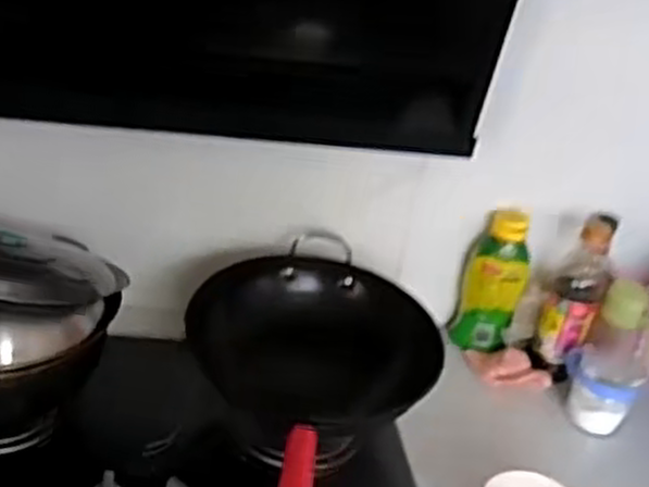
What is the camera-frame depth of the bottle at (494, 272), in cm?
137.7
